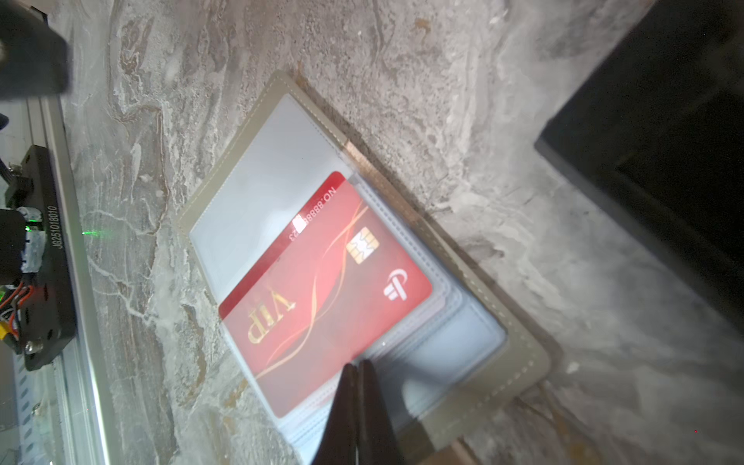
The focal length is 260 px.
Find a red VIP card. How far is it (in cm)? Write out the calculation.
Position in the image: (345, 283)
Opposite edges: (277, 256), (359, 354)
Span in pixels = √((359 − 277)² + (354 − 256)²) = 128 px
True span ≈ 4.9 cm
Distance from the camera = focal length × true span / span in pixels = 260 × 4.9 / 128 = 10.0 cm
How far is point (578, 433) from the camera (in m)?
0.076
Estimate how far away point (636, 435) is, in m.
0.071
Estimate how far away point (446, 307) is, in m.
0.085
